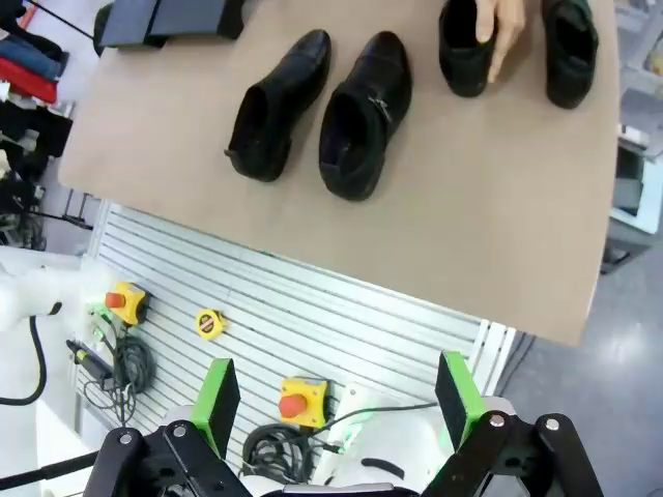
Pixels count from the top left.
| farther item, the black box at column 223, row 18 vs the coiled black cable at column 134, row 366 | The coiled black cable. |
